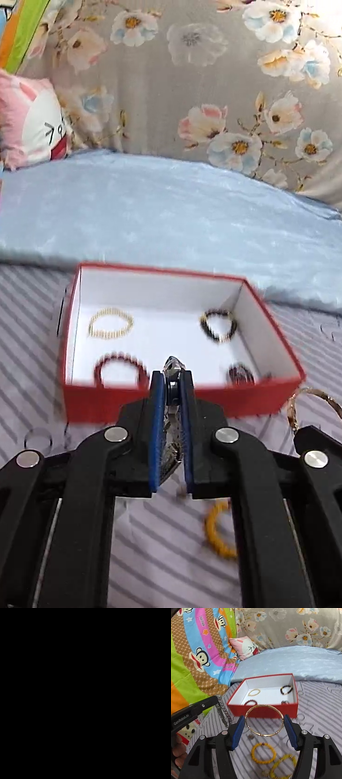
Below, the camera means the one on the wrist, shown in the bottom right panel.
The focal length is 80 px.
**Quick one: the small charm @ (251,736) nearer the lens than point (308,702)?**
yes

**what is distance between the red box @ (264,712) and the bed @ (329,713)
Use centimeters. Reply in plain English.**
My estimate is 22.0cm.

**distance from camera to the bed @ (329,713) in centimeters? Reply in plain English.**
Maybe 17.6cm.

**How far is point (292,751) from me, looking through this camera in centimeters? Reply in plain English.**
Roughly 14.7cm.

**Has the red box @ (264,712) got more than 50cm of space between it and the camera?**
no

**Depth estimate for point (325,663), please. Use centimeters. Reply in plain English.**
39.5cm.

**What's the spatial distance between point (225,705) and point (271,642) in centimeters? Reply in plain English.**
I get 102.8cm.

